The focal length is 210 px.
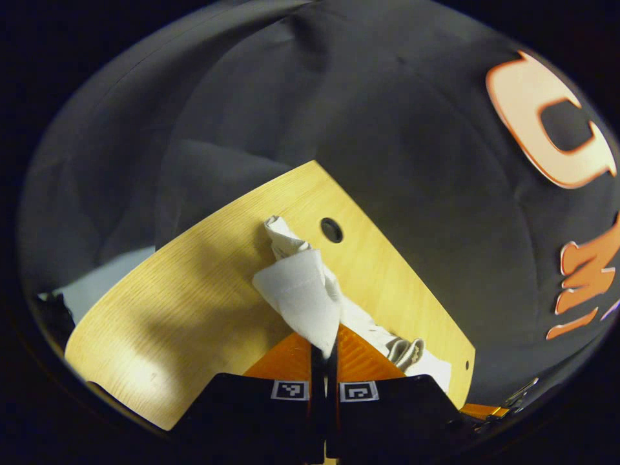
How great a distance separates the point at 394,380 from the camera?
0.198ft

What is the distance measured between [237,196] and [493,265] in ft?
2.13

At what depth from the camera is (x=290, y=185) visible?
0.40 metres

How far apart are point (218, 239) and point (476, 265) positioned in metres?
0.54

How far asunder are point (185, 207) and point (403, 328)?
0.62m

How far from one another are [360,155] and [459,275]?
0.42m

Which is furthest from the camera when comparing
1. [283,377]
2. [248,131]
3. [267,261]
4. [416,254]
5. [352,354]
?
[416,254]

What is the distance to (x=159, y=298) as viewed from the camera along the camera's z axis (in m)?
0.17

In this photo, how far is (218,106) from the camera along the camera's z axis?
0.28m

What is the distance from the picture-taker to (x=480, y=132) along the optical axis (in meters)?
0.23

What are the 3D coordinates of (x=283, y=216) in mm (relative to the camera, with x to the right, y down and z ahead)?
(-46, -30, 347)

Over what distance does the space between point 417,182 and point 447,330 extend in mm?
566

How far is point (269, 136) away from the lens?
1.263 feet

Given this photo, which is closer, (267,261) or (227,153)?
(267,261)

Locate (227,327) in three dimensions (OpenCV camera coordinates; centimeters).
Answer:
(-9.4, 11.8, 19.4)

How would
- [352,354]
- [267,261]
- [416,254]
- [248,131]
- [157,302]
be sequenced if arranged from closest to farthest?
[352,354]
[157,302]
[267,261]
[248,131]
[416,254]

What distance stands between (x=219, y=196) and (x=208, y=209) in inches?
2.00

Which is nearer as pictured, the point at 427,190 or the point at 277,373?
the point at 277,373

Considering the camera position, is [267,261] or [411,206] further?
[411,206]

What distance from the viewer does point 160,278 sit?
177mm

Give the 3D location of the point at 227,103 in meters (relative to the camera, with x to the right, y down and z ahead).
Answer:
(-0.157, -0.266, 0.284)

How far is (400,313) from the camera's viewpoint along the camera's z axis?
15.94 inches

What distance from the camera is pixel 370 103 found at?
0.31m
